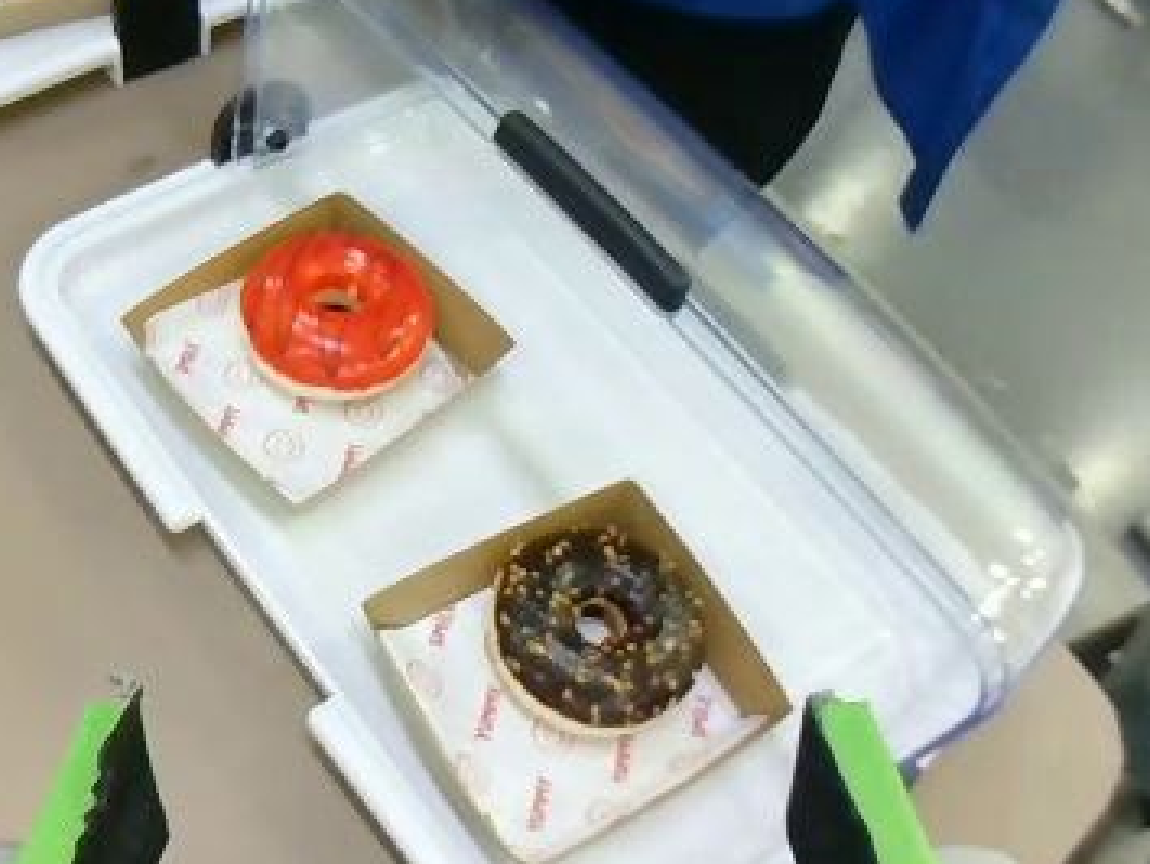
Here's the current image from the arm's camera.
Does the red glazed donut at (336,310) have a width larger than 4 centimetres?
yes

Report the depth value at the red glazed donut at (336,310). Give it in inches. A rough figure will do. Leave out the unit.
22

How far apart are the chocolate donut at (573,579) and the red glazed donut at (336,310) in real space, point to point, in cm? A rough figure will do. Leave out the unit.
17

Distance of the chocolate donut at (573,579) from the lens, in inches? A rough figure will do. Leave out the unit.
19

